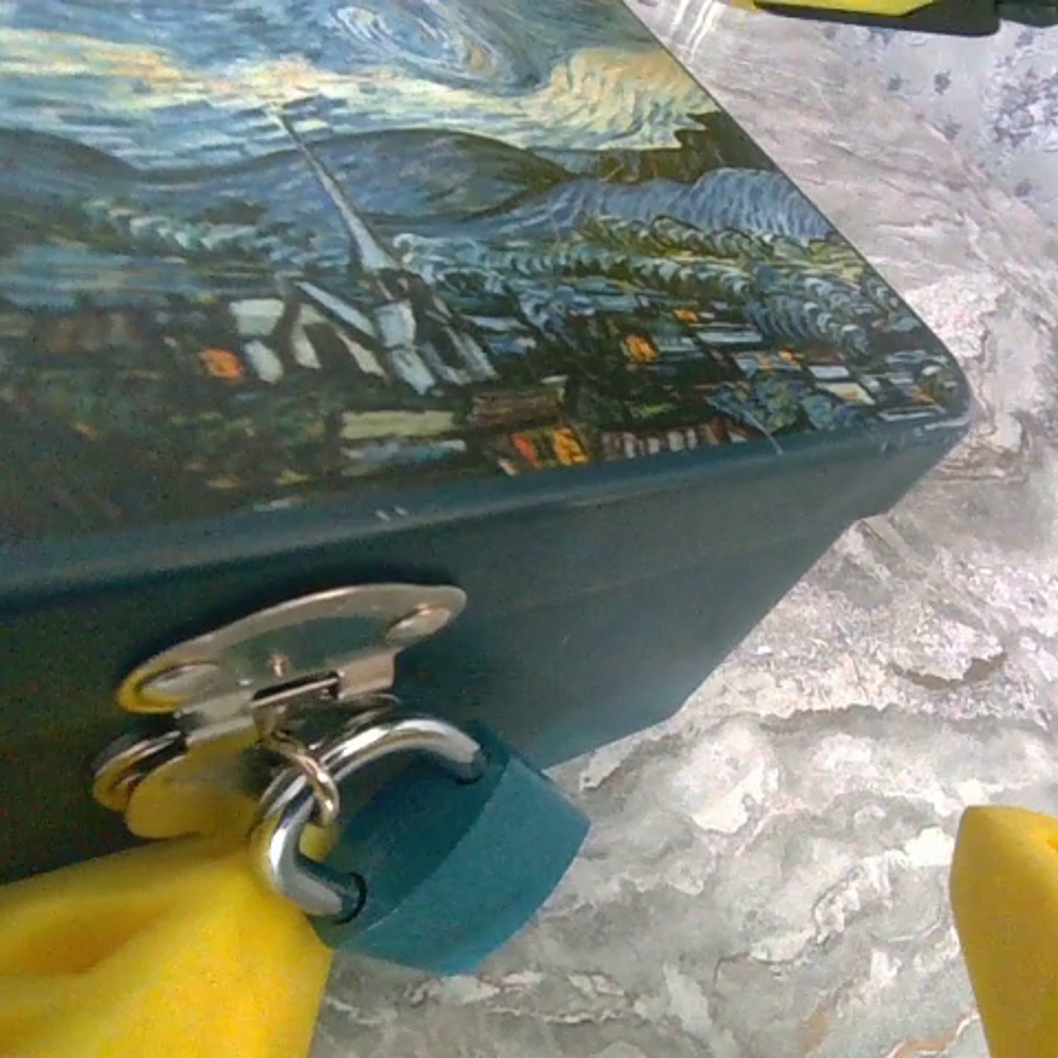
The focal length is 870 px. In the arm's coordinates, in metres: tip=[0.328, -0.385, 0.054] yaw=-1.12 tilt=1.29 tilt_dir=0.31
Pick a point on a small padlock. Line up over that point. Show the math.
Small padlock: at (459, 847)
Going straight down, the gripper lands at: (534, 960)
Error right in the image ≈ -0.021 m
Error up in the image ≈ -0.005 m (as if seen from straight overhead; perspective puts the point's pixel above the landing spot)
Image right, in the arm's axes = (cos(yaw), sin(yaw)) = (cos(-1.12), sin(-1.12)) = (0.436, -0.900)
Image up, in the arm's axes = (-sin(yaw), cos(yaw)) = (0.900, 0.436)
Move = error right × image right + error up × image up = -0.021 × (0.436, -0.900) + (-0.005) × (0.900, 0.436) = (-0.014, 0.017) m
New position = tip + move = (0.328, -0.385) + (-0.014, 0.017) = (0.314, -0.368) m
Distance to move = √((-0.014)² + 0.017²) = 0.022 m
Lined up before the move (within 0.02 m)? 0.022 ≥ 0.02, so no
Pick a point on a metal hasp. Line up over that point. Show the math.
Metal hasp: at (219, 699)
Going straight down, the gripper lands at: (534, 960)
Error right in the image ≈ -0.045 m
Error up in the image ≈ -0.005 m (as if seen from straight overhead; perspective puts the point's pixel above the landing spot)
Image right, in the arm's axes = (cos(yaw), sin(yaw)) = (cos(-1.12), sin(-1.12)) = (0.436, -0.900)
Image up, in the arm's axes = (-sin(yaw), cos(yaw)) = (0.900, 0.436)
Move = error right × image right + error up × image up = -0.045 × (0.436, -0.900) + (-0.005) × (0.900, 0.436) = (-0.024, 0.038) m
New position = tip + move = (0.328, -0.385) + (-0.024, 0.038) = (0.304, -0.347) m
Distance to move = √((-0.024)² + 0.038²) = 0.045 m
Lined up before the move (within 0.02 m)? 0.045 ≥ 0.02, so no
